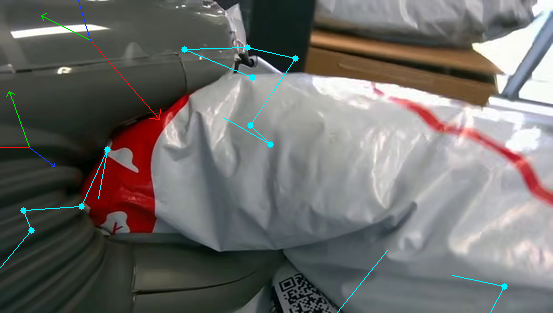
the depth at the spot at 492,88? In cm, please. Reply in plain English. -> It's roughly 24.6 centimetres from the lens.
